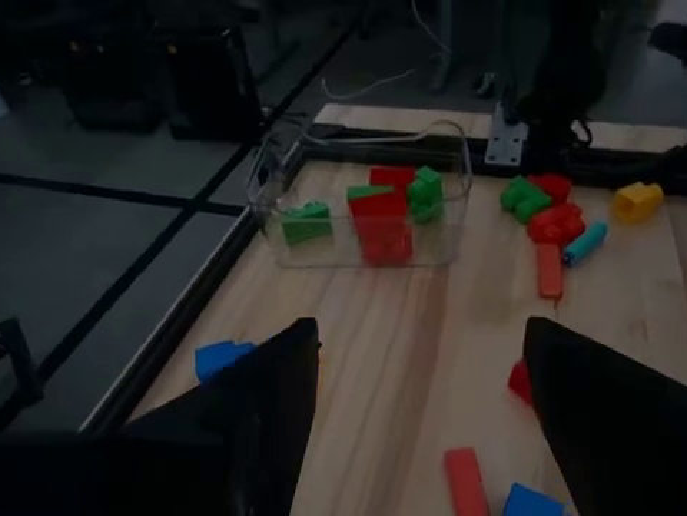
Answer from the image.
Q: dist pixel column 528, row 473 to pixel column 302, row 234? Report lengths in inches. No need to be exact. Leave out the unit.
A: 13
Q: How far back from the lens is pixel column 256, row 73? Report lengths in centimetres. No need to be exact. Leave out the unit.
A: 309
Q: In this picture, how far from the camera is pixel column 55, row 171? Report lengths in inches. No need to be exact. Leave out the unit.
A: 103
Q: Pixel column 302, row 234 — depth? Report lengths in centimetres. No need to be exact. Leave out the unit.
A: 55
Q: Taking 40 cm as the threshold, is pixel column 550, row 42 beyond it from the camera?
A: Yes.
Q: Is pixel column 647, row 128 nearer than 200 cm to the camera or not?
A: Yes.
